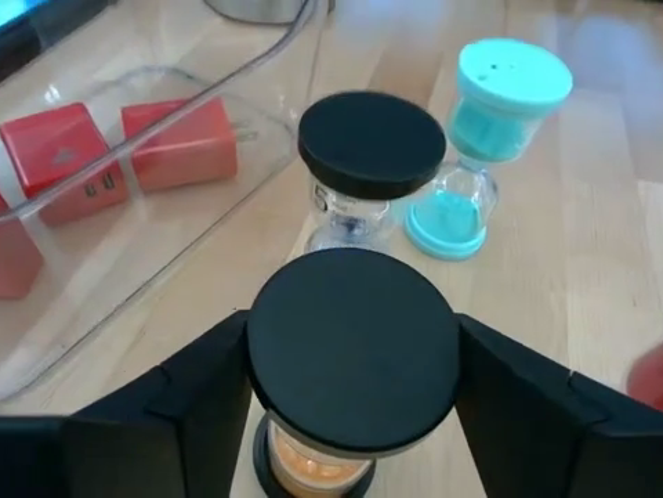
Measured side to side, is the black cap seen at (372, 137) larger than 2cm? (Y/N)
Answer:
Y
